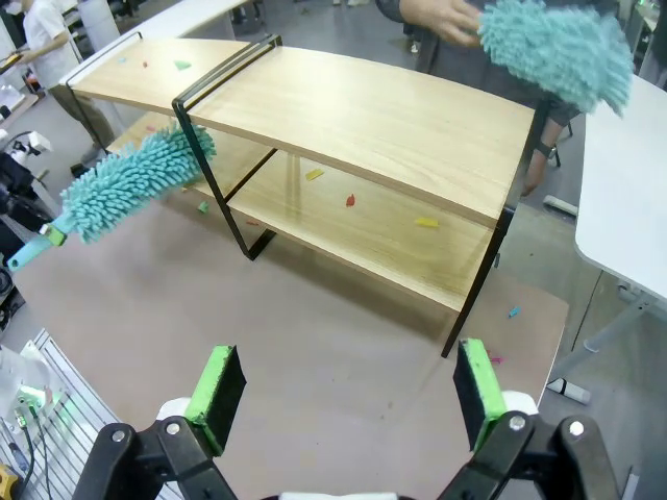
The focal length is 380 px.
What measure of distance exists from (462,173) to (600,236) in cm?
55.4

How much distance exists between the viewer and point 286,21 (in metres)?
3.04

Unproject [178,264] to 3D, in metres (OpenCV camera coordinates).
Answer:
(-0.274, 0.004, 0.666)

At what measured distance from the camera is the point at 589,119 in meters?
0.86

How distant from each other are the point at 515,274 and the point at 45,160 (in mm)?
2910

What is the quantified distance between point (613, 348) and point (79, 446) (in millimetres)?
1827

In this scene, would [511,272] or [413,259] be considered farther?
[511,272]

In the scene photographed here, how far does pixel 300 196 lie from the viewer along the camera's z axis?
554 millimetres

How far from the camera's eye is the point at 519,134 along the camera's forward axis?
1.110 feet

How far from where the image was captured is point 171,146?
1.720ft

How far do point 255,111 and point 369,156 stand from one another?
149 millimetres

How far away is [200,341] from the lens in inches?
22.94

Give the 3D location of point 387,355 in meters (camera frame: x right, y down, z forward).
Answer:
(0.088, 0.139, 0.544)

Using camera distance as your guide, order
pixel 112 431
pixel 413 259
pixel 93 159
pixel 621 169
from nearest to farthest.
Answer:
pixel 112 431
pixel 413 259
pixel 621 169
pixel 93 159

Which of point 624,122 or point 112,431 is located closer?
point 112,431

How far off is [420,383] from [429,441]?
0.09 m

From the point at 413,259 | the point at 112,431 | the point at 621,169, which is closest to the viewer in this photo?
the point at 112,431

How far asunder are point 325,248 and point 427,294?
0.475 ft

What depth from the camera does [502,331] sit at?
54.4cm

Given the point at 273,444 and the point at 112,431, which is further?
the point at 273,444

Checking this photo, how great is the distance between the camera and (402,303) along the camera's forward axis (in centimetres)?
58.4

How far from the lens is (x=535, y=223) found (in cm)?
161.9

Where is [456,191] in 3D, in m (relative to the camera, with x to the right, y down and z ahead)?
(0.108, -0.059, 0.302)
